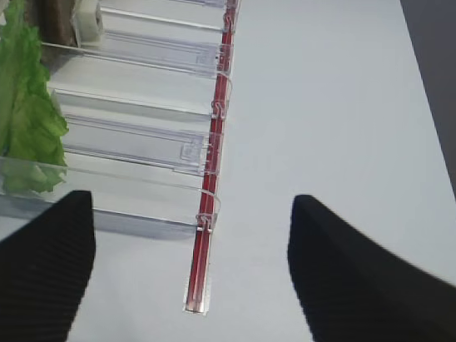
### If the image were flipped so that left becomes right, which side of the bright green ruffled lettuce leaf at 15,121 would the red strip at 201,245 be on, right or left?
left

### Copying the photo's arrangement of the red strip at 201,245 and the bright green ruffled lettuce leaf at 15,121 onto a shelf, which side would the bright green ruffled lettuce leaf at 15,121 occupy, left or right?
left

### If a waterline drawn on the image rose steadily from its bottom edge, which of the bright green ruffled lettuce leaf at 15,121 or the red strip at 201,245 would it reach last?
the bright green ruffled lettuce leaf

